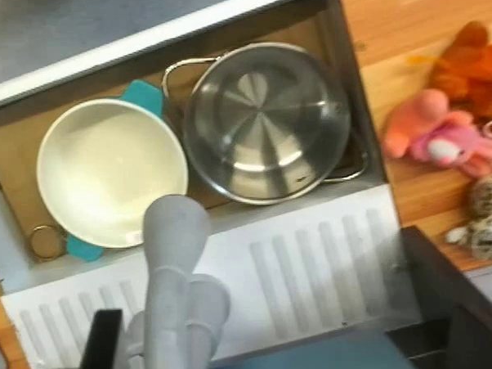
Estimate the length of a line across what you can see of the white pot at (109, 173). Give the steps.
Real span ≈ 12.5 cm
Edge pixels: (45, 206), (178, 140)
Apparent span = √((178 − 45)² + (206 − 140)²) = 148 px
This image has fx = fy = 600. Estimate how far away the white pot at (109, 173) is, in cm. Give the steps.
Depth = focal length × real span / apparent span = 600 × 12.5 / 148 = 50.7 cm
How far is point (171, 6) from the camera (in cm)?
96.6
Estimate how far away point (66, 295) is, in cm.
50.2
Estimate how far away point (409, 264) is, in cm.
45.8
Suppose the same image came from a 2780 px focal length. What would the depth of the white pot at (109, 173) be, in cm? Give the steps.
Depth = focal length × real span / apparent span = 2780 × 12.5 / 148 = 234.8 cm
